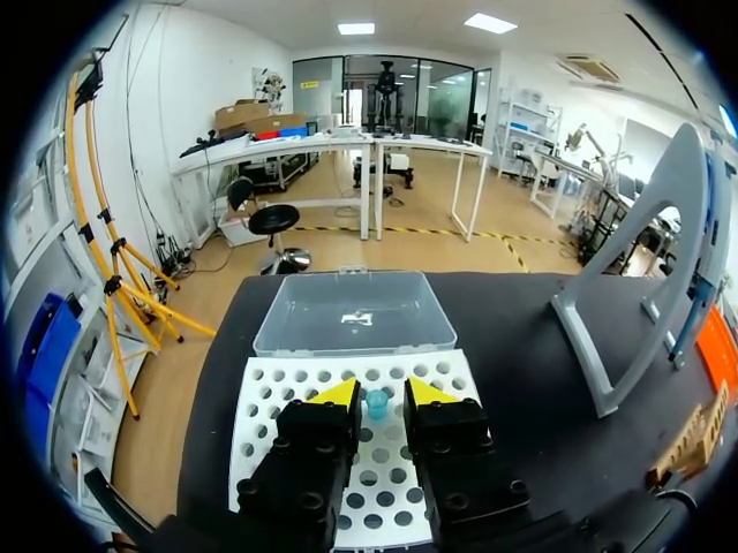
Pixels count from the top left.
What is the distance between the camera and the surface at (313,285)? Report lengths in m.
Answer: 0.229 m.
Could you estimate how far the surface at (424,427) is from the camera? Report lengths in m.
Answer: 0.071 m.
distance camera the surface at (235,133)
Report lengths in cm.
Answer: 135.0 cm.
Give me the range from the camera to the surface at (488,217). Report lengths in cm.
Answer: 223.4 cm.
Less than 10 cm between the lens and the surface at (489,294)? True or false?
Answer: False.
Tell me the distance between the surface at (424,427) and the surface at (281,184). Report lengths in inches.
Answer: 116.0 in.
